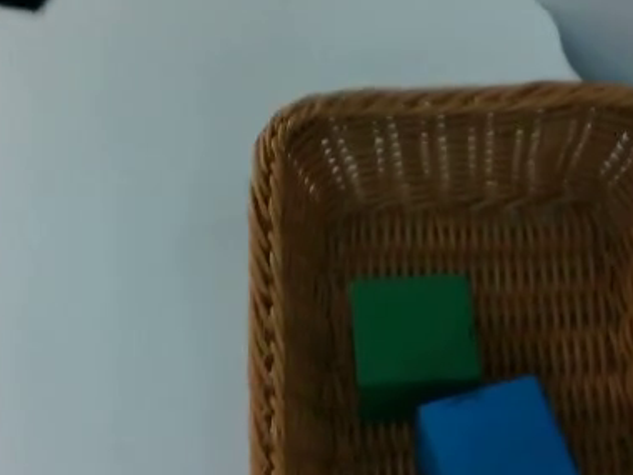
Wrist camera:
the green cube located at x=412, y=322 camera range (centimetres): 41.7
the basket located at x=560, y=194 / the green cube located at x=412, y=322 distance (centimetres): 12.4
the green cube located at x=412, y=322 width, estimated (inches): 1.9
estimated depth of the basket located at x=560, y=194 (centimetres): 49.1
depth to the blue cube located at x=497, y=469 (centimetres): 38.8
